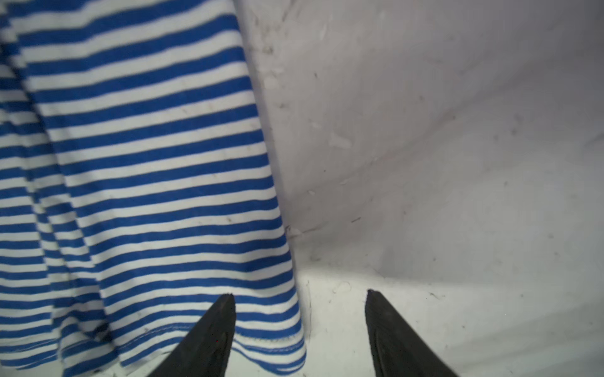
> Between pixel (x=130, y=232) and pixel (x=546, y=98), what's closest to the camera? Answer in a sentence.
The closer one is pixel (x=546, y=98).
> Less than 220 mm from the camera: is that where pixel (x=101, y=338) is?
Yep.
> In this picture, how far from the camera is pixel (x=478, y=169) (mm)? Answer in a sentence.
I'd say 89 mm.
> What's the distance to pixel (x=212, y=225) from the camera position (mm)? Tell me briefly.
102 mm.
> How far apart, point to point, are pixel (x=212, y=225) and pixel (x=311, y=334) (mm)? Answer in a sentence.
My estimate is 86 mm.
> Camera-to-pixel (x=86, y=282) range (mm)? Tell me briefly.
About 113 mm.
